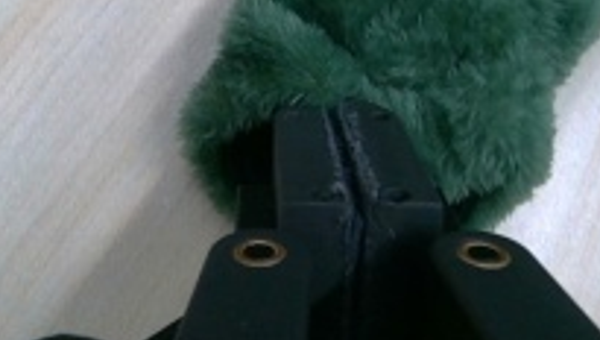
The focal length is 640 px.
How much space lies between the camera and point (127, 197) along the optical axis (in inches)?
4.76

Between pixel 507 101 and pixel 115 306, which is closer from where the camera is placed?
pixel 507 101

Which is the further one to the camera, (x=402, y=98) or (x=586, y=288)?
(x=586, y=288)

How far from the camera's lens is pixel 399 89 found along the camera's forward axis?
9.7 centimetres

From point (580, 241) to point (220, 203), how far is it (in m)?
0.07

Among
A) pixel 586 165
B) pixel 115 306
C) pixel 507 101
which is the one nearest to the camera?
pixel 507 101

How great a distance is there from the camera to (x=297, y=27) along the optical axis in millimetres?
94

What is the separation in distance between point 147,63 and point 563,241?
0.09m

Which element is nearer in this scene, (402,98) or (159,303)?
(402,98)

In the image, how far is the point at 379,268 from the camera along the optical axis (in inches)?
3.13

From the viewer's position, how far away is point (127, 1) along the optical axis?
0.13 m

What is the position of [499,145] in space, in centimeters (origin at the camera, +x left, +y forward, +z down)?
(-2.9, 9.4, -0.4)

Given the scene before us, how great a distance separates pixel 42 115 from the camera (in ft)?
0.40

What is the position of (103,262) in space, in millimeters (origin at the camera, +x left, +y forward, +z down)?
(36, 118, 17)

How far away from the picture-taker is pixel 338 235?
0.259ft

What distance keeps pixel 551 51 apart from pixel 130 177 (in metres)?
0.08

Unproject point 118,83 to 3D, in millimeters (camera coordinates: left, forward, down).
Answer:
(37, 126, -17)

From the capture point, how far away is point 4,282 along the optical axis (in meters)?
0.11

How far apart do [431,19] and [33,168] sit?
3.07 inches

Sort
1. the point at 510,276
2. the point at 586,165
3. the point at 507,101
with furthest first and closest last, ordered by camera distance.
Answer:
the point at 586,165, the point at 507,101, the point at 510,276

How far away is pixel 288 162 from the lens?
8.5cm

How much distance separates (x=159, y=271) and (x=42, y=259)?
0.070ft
